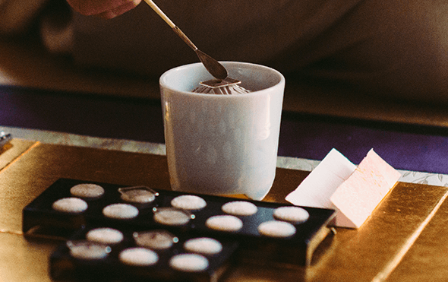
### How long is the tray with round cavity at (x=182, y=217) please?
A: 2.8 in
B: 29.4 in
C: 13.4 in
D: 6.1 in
D

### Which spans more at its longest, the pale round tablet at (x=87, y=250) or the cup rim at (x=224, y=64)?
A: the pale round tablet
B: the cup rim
B

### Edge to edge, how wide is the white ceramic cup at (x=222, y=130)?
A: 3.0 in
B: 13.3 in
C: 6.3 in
A

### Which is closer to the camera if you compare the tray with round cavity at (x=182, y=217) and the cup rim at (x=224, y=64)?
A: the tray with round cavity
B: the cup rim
A

